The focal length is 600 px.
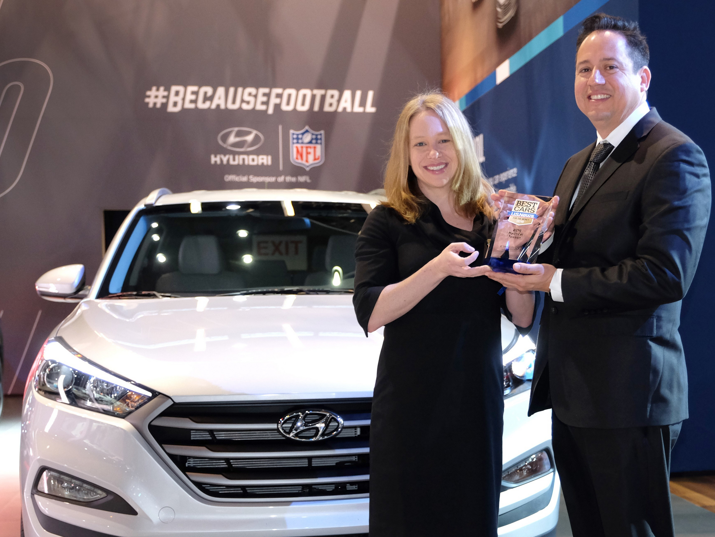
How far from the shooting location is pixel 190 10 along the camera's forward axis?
263 inches

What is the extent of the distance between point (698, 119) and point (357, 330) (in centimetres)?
250

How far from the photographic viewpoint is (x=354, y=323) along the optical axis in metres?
2.01

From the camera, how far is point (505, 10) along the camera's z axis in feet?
17.5

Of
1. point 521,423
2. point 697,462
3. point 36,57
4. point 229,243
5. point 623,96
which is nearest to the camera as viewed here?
point 623,96

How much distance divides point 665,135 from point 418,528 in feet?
3.67

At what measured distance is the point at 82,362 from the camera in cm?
177

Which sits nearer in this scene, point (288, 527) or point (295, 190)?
point (288, 527)

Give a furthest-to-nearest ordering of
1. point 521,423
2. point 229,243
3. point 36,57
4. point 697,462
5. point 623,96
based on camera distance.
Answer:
point 36,57
point 697,462
point 229,243
point 521,423
point 623,96

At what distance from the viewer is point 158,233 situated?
9.04 feet

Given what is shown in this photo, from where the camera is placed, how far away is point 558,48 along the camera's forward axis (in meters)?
4.21

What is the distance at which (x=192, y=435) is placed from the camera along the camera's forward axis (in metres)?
1.65

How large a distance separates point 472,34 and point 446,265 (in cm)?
546

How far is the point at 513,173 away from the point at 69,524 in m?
4.40

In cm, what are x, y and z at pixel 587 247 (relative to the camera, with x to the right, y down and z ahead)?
(55, -5, 144)

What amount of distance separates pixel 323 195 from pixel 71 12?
16.8 ft

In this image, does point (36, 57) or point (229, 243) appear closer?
point (229, 243)

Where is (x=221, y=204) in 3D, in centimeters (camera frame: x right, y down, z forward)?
(-63, -30, 280)

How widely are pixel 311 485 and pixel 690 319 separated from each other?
2.62 m

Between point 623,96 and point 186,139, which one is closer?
point 623,96

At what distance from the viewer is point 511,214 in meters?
1.40

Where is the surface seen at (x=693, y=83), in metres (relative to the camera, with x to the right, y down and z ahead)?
(1.82, -1.00, 3.26)

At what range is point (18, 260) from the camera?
251 inches
